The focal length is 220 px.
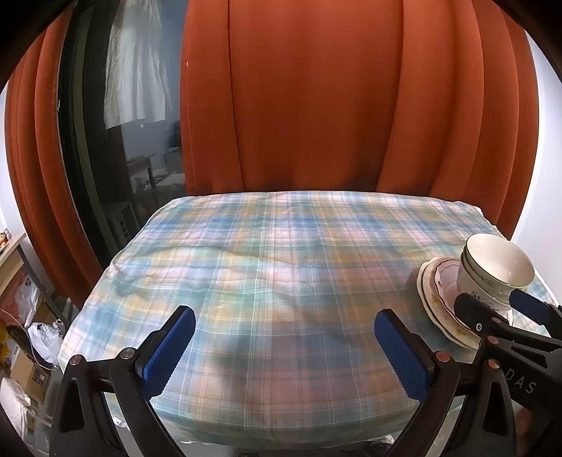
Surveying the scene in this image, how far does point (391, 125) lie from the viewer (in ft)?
1.711

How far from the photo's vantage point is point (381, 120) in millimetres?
514

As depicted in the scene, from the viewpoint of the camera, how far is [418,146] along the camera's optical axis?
1.781 feet

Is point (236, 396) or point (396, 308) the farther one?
point (396, 308)

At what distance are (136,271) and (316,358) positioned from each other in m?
0.354

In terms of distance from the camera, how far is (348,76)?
434 millimetres

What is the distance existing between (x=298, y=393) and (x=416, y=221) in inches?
21.07

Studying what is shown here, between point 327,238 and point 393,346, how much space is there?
14.79 inches

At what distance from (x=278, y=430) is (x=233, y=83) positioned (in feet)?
2.253

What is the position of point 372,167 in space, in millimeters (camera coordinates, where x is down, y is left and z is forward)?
(-244, -281, 614)

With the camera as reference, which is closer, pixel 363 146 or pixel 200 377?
pixel 200 377

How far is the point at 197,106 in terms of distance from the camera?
1.590ft

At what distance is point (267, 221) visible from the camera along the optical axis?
504mm

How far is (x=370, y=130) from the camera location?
537 mm

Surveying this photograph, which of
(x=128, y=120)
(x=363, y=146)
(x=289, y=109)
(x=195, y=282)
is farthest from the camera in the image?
(x=128, y=120)

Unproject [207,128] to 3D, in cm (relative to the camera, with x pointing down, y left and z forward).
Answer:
(-33.0, 21.7, 52.4)

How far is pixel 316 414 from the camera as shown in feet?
0.578

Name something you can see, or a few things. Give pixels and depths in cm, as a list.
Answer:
- plaid-covered table [274,281]: 34.4 cm
- orange curtain [316,98]: 48.2 cm
